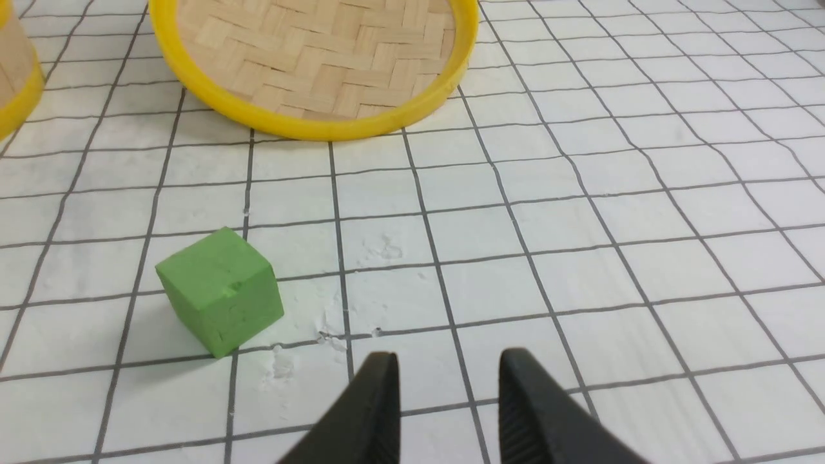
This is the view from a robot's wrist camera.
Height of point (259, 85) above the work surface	0.021m.
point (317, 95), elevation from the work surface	0.017m.
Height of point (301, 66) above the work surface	0.024m.
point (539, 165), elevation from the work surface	0.000m.
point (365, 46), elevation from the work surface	0.017m.
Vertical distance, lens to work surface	0.212m.
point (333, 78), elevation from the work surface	0.018m.
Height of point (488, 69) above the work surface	0.000m.
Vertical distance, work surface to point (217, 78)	0.025m.
